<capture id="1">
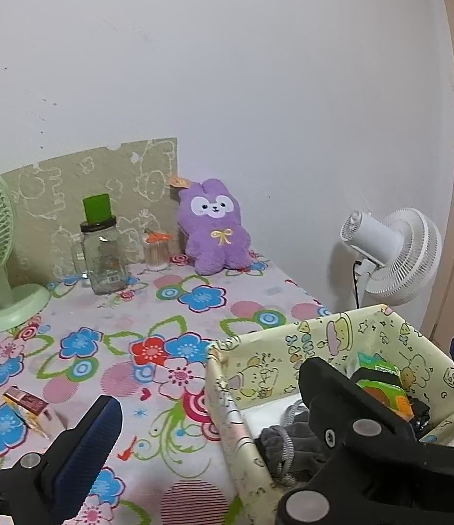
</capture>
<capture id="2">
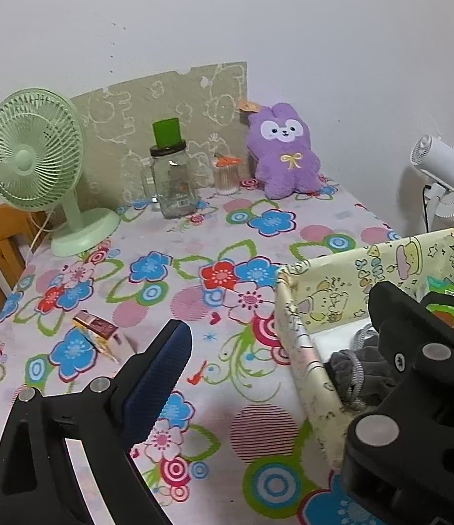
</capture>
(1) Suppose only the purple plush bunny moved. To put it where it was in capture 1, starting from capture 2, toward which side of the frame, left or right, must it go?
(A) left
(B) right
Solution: (A) left
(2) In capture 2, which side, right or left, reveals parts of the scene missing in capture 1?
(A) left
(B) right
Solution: (A) left
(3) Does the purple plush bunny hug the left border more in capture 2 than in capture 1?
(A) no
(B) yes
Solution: (A) no
